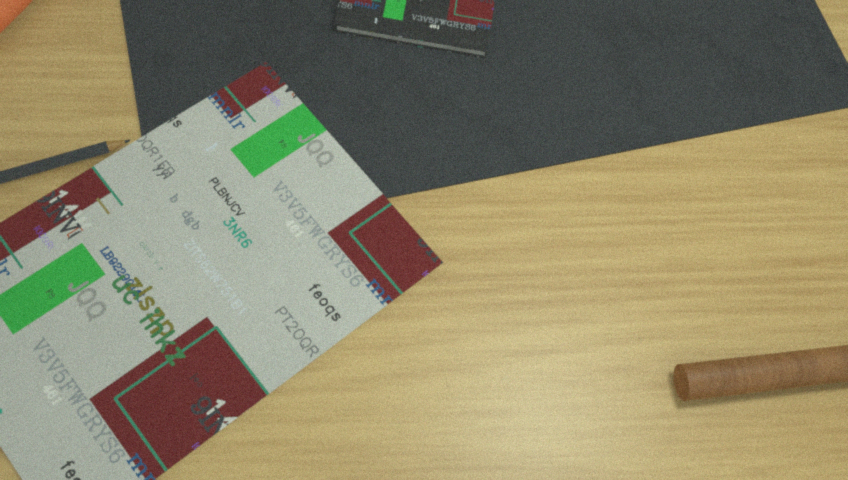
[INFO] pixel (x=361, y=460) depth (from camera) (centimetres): 56.1
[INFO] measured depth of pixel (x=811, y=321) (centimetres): 62.8
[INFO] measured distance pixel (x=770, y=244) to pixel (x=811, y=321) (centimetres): 6.3
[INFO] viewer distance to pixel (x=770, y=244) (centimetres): 65.0
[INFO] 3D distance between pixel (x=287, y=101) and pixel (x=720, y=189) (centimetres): 33.4
